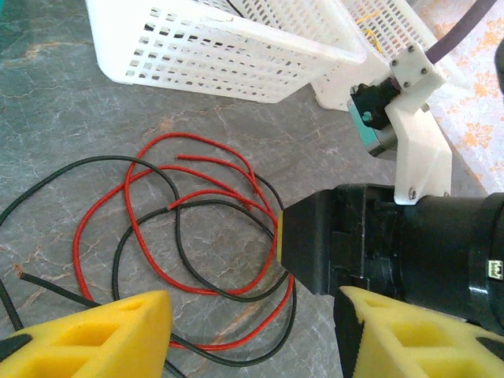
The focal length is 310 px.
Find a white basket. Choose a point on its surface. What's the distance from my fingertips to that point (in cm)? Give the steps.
Where the fingertips would meet: at (252, 304), depth ~ 9.4 cm
White basket: at (186, 45), depth ~ 22.5 cm
Ahead = object depth - fingertip depth = 22.5 - 9.4 = 13.1 cm
Right of the fingertips ~ -4.7 cm
Down from the fingertips ~ -14.0 cm
Distance = sqrt(ahead**2 + right**2 + down**2) = sqrt(13.1**2 + (-4.7)**2 + (-14.0)**2) = 19.7 cm
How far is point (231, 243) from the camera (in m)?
0.242
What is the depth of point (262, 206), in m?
0.276
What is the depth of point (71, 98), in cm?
23.7
